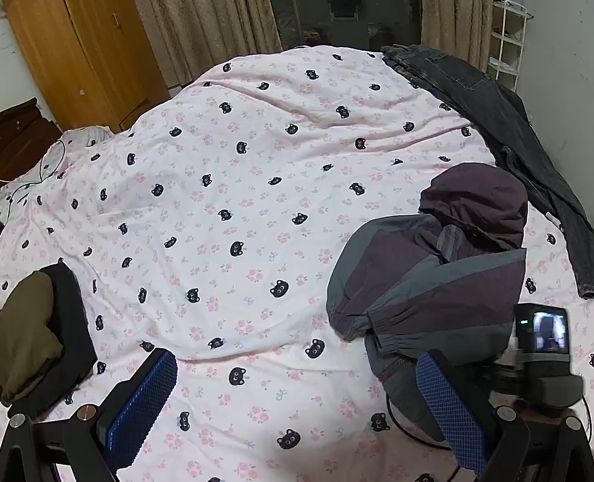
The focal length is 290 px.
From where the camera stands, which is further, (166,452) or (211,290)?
(211,290)

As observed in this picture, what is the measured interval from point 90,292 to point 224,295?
35.6 cm

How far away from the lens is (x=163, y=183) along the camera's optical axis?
0.633 metres

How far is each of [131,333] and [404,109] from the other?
824 mm

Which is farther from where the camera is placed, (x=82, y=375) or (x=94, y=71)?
(x=94, y=71)

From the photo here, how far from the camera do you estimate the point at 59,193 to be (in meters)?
0.604

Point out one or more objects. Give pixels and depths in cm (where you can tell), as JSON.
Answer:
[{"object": "wardrobe", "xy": [77, 39]}, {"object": "jacket", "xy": [431, 281]}, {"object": "bed", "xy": [246, 217], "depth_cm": 60.1}]

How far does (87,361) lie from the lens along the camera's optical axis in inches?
15.85

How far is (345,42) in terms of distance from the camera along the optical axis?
160.6 centimetres

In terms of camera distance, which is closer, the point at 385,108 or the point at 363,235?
the point at 363,235

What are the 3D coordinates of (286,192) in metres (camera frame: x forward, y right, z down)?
(0.635, -0.023, -0.109)

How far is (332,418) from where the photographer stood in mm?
330

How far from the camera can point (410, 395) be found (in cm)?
31.4

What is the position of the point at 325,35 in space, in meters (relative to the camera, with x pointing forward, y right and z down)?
(1.569, 0.195, -1.419)

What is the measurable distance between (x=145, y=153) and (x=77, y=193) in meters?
0.246

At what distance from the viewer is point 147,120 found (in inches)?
25.80

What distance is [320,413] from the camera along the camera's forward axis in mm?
337

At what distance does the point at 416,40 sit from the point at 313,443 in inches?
89.10
